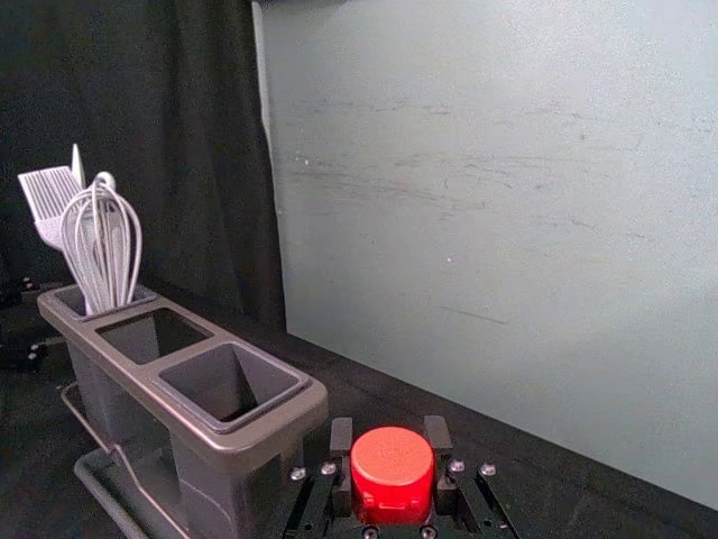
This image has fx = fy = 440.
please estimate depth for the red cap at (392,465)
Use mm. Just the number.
128
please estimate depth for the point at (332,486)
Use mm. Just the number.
127
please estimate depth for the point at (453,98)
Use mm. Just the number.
667
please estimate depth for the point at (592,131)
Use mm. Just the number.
569
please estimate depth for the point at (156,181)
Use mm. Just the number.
849
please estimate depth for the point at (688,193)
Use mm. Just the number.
526
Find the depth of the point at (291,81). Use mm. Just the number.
847
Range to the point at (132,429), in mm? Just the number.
312
